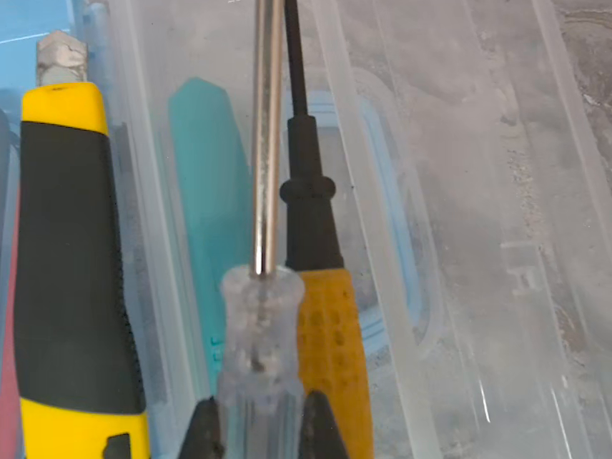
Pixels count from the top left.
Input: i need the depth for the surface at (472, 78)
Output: Around 27.7 centimetres.
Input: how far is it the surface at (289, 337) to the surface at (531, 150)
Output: Approximately 23.5 centimetres.
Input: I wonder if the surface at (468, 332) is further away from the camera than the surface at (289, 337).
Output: yes
